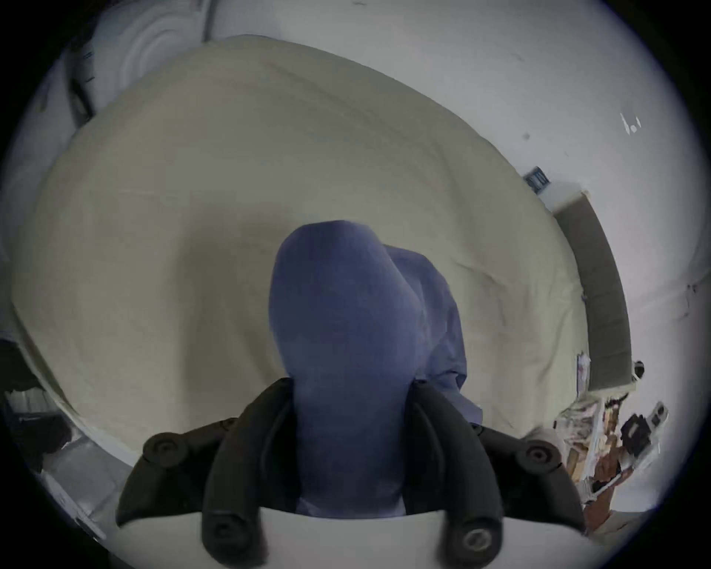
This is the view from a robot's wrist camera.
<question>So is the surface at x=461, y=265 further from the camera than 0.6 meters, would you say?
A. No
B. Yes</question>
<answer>A. No</answer>
